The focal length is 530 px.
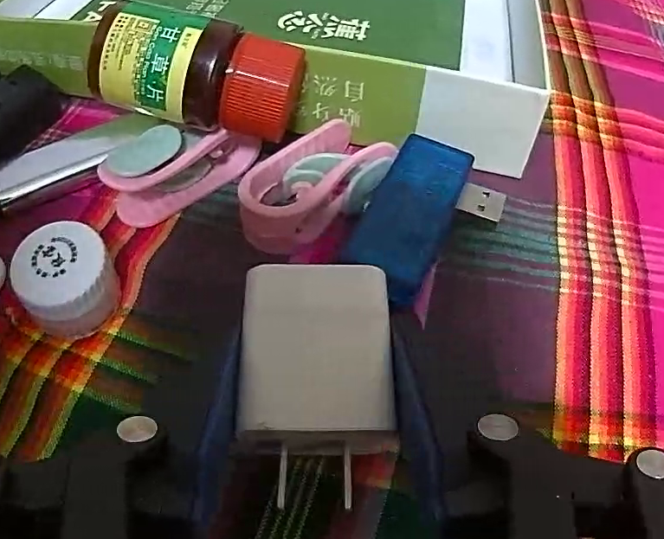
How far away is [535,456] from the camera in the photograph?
2.97 inches

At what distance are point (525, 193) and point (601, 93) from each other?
79 mm

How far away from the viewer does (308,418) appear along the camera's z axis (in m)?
0.101

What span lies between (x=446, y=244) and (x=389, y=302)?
0.033 m

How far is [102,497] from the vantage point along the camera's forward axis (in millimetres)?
66

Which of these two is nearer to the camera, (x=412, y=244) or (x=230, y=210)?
(x=412, y=244)

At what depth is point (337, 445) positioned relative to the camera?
0.106 m

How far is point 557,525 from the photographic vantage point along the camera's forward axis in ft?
0.204

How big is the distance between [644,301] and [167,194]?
146 millimetres

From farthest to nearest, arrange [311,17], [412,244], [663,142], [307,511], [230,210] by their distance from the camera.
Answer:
[311,17]
[663,142]
[230,210]
[412,244]
[307,511]

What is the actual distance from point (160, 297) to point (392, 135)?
0.087 metres

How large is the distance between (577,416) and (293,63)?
0.376ft

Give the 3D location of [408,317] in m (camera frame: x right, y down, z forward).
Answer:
(0.017, 0.011, 0.115)

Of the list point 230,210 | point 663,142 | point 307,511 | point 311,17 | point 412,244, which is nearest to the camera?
point 307,511

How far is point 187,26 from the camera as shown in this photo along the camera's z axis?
0.122 meters

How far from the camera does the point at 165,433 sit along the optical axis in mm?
80

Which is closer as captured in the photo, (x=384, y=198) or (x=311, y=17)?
(x=384, y=198)

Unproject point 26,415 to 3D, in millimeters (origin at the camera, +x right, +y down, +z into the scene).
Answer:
(-75, 39, 114)

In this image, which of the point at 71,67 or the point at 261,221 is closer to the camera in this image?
the point at 261,221

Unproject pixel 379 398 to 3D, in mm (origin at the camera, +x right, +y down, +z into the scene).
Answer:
(9, 26, 103)

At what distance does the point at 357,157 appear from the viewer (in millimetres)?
145

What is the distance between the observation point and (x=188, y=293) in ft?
0.452

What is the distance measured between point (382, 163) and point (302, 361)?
0.067 metres
